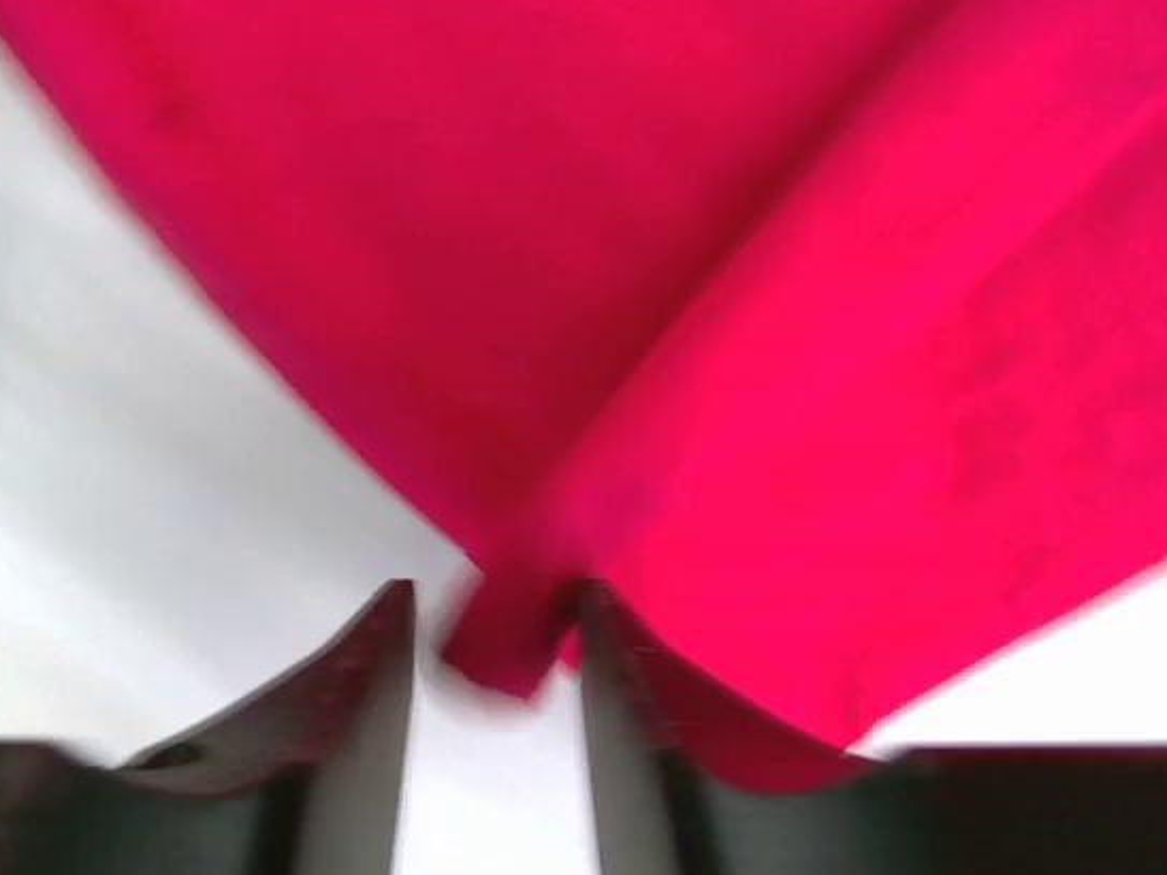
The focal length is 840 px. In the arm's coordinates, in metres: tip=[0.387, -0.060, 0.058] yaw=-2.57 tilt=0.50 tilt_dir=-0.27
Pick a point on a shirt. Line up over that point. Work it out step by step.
Shirt: at (668, 259)
Spot straight below the gripper: (496, 584)
Gap right in the image ≈ 0.019 m
Gap up in the image ≈ 0.050 m
Image right, in the arm's axes = (cos(yaw), sin(yaw)) = (cos(-2.57), sin(-2.57)) = (-0.841, -0.541)
Image up, in the arm's axes = (-sin(yaw), cos(yaw)) = (0.541, -0.841)
Move = gap right * image right + gap up * image up = 0.019 * (-0.841, -0.541) + 0.050 * (0.541, -0.841) = (0.011, -0.052) m
Target = tip + move = (0.387, -0.060) + (0.011, -0.052) = (0.398, -0.112) m
Length of the move = sqrt(0.011^2 + (-0.052)^2) = 0.053 m
Lined up to begin with (within 0.02 m)? 0.053 >= 0.02, so no
